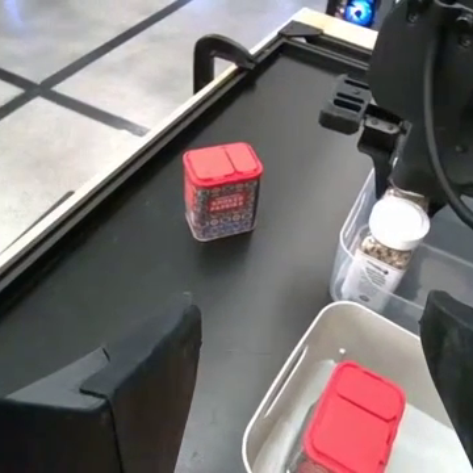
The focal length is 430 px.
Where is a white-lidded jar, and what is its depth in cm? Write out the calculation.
Location: (400, 221)
Edge pixels: (360, 242), (408, 262)
Span in pixels = √((408 − 360)² + (262 − 242)²) = 52 px
Physical span ≈ 4.1 cm
Depth = focal length × physical span ÷ span in pixels = 430 × 4.1 ÷ 52 = 33.9 cm
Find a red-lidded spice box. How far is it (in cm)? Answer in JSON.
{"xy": [224, 168], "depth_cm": 38.3}
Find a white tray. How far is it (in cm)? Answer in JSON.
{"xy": [350, 334], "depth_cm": 32.7}
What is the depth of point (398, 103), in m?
0.234
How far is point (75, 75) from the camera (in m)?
2.054
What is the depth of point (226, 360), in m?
0.355
